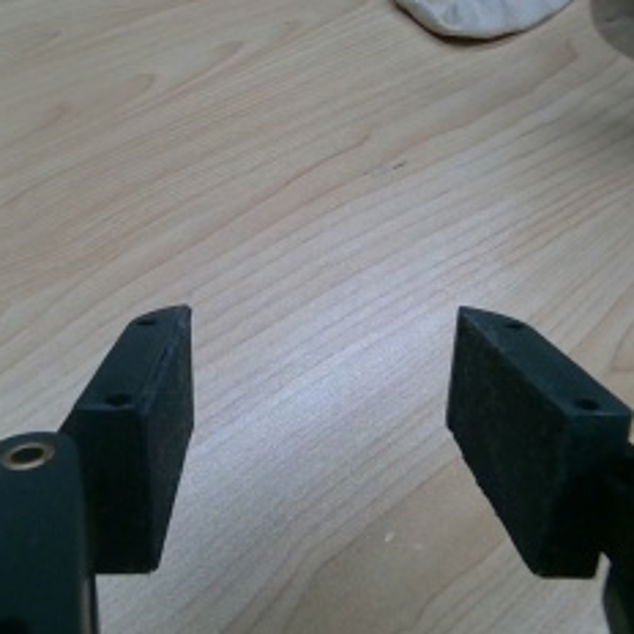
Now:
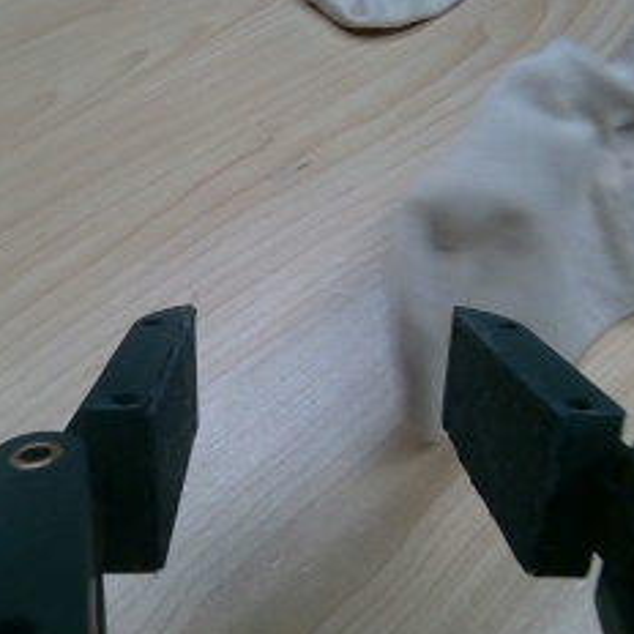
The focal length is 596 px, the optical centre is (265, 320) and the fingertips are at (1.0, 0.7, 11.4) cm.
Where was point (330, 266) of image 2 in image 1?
[431, 262]
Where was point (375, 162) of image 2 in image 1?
[471, 166]
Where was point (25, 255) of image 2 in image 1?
[133, 228]
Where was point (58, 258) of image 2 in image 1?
[166, 233]
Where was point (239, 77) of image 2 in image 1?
[333, 74]
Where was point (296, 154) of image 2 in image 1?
[392, 153]
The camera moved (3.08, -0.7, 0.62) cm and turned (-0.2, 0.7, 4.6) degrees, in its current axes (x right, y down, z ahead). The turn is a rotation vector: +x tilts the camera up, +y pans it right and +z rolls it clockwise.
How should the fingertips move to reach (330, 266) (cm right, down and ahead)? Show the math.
Match in image 1: (431, 262)
Lens distortion: small
Corrected for the turn = (431, 262) rotated by (0.2, -0.7, -4.6) degrees = (418, 247)
Parallax in x = 418 - 330 = 88 px
Pixels from centre = 418 - 265 = 153 px
Depth = (focal length * move right - pixels from centre * move ahead) / parallax = (596 * 3.08 - 153 * 0.62) / 88 = (1835.68 - 94.86) / 88 = 1740.82 / 88 = 19.8 cm
Right of the camera = (x - centre x) * depth / focal length = (330 - 265) * 19.8 / 596 = 2.2 cm
Down from the camera = (y - centre y) * depth / focal length = (266 - 320) * 19.8 / 596 = -1.8 cm
Offset = (right, down, depth) - fingertips = (2.2, -1.8, 19.8) - (1.0, 0.7, 11.4) = (1.2, -2.5, 8.4) cm
If I closed now, would that point be between the fingertips? no
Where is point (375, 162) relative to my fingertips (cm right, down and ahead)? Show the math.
Match in image 1: (471, 166)
Lens distortion: small
Corrected for the turn = (471, 166) rotated by (0.2, -0.7, -4.6) degrees = (450, 149)
Parallax in x = 450 - 375 = 75 px
Pixels from centre = 450 - 265 = 185 px
Depth = (focal length * move right - pixels from centre * move ahead) / parallax = (596 * 3.08 - 185 * 0.62) / 75 = (1835.68 - 114.7) / 75 = 1720.98 / 75 = 22.9 cm
Right of the camera = (x - centre x) * depth / focal length = (375 - 265) * 22.9 / 596 = 4.2 cm
Down from the camera = (y - centre y) * depth / focal length = (162 - 320) * 22.9 / 596 = -6.1 cm
Offset = (right, down, depth) - fingertips = (4.2, -6.1, 22.9) - (1.0, 0.7, 11.4) = (3.2, -6.8, 11.5) cm
If I closed now, would that point be between the fingertips? no
